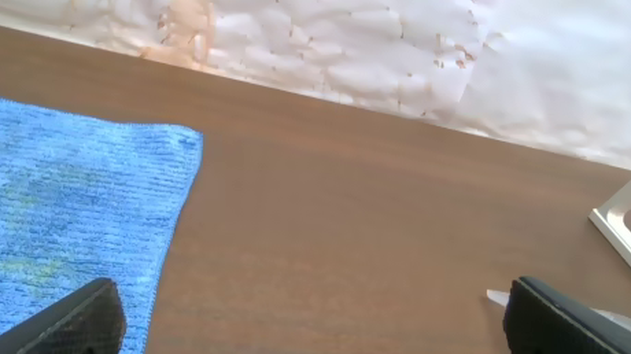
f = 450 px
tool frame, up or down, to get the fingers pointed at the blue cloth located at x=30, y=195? Down.
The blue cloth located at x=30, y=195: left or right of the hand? Left.
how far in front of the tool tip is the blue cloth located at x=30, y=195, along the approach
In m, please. Around 0.191m.
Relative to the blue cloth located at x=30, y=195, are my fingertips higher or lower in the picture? Lower.
